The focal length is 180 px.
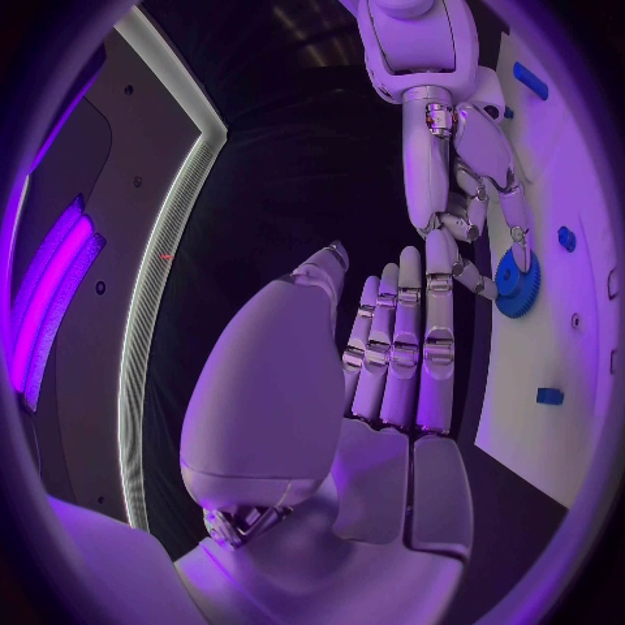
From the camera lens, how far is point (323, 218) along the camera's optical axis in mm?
682

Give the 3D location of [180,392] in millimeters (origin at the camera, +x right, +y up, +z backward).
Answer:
(-718, -341, -742)

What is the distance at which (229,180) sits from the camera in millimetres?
945

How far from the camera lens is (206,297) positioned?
0.799 meters

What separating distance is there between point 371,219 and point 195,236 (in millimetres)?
1034

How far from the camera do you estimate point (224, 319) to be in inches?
28.99

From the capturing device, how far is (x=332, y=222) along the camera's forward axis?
2.185 ft

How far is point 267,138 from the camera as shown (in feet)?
2.990

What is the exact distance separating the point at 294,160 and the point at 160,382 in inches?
50.50

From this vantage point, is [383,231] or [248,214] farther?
[248,214]

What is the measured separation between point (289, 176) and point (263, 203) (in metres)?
0.171

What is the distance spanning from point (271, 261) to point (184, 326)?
592mm

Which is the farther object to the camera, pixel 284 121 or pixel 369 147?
pixel 284 121

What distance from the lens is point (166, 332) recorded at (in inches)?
33.79

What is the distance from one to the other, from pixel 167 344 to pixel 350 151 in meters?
1.315

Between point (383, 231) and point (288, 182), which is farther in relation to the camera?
point (288, 182)

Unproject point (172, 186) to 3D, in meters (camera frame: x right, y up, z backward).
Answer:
(-1.053, 0.743, -0.921)

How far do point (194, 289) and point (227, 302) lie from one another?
0.938 ft

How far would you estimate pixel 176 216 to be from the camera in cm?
97.8

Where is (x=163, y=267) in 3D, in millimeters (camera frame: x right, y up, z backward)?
(-1048, 249, -939)

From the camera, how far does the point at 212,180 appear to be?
40.47 inches
